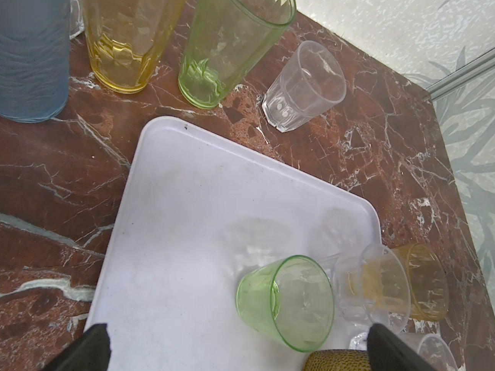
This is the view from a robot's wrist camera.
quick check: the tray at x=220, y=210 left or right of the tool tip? Left
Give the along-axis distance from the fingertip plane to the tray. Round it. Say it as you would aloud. Nineteen centimetres
